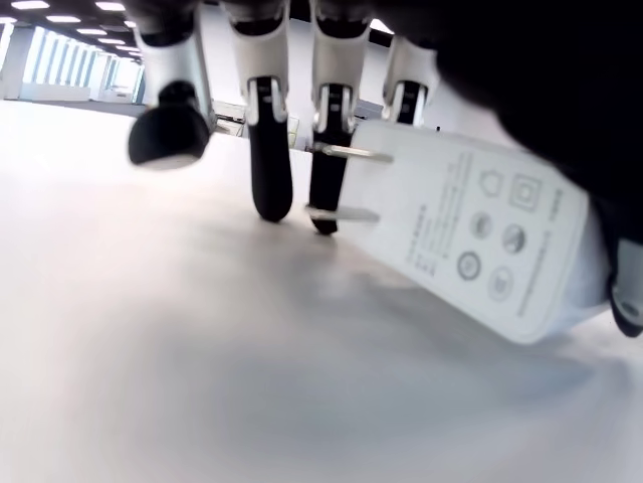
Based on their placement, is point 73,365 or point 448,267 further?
point 448,267

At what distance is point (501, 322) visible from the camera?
0.069 m

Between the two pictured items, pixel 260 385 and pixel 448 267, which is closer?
pixel 260 385

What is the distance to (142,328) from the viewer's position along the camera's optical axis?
1.88 inches

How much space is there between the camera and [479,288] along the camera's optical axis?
0.073m

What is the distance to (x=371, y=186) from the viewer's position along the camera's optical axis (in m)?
0.095

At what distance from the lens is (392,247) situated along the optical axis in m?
0.090

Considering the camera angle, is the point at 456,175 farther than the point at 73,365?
Yes

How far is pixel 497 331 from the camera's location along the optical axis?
0.069 metres

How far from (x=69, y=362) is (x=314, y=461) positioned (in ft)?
0.091

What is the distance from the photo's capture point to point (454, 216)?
0.078 meters

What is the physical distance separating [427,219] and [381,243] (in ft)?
0.044

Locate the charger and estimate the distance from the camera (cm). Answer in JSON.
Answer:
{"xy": [472, 236], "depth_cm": 7.5}

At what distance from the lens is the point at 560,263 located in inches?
2.39

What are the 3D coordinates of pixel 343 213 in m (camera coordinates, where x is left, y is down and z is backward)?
(-0.005, -0.008, -0.099)

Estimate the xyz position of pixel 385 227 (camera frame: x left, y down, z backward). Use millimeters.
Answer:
(-14, -5, -92)

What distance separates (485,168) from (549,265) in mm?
22
